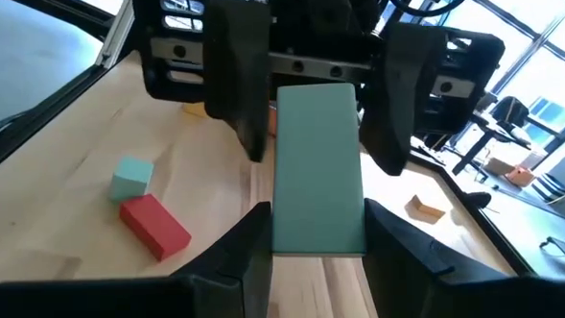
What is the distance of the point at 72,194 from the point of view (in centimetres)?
27.6

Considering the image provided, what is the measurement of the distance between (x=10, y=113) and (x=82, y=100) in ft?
0.254

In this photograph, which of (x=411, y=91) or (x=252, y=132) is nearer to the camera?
(x=252, y=132)

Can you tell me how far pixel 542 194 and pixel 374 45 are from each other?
207.76 inches

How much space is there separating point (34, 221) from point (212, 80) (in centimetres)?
20.3

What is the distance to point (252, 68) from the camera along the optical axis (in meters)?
0.123

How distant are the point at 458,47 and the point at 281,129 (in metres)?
0.120

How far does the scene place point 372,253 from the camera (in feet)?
0.287

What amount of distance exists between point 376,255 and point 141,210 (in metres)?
0.244

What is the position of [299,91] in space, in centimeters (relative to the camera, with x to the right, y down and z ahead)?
(0.6, -2.4, 11.1)

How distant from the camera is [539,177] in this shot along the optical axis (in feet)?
13.386

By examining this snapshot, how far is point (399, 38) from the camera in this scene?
0.451ft

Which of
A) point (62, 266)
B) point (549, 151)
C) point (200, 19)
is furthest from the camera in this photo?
point (549, 151)

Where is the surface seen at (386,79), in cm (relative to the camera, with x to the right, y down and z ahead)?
(4.3, -3.3, 12.9)

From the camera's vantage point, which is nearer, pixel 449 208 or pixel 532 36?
pixel 449 208

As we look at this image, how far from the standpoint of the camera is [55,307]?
0.120 ft

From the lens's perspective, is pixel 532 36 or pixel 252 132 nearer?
pixel 252 132

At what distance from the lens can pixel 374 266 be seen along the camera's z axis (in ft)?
0.283

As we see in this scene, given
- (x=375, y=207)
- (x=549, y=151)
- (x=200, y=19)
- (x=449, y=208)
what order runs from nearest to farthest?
1. (x=375, y=207)
2. (x=200, y=19)
3. (x=449, y=208)
4. (x=549, y=151)

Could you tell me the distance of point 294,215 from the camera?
0.094 metres

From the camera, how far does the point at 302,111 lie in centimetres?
10.8

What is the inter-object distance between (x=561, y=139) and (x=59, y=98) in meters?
5.196

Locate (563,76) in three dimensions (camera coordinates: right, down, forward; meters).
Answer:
(3.366, -0.988, 3.624)
